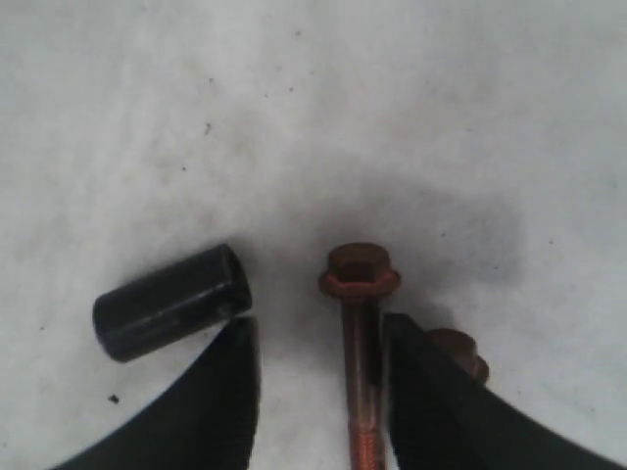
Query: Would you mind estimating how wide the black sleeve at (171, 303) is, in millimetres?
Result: 16 mm
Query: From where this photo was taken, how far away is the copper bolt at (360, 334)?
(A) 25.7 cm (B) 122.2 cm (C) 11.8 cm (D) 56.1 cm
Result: (C)
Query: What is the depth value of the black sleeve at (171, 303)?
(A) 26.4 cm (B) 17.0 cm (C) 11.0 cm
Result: (C)
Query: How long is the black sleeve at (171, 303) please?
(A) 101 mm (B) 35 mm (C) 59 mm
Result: (B)
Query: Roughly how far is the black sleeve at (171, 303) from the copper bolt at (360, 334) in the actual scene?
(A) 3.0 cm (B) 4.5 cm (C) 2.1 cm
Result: (B)
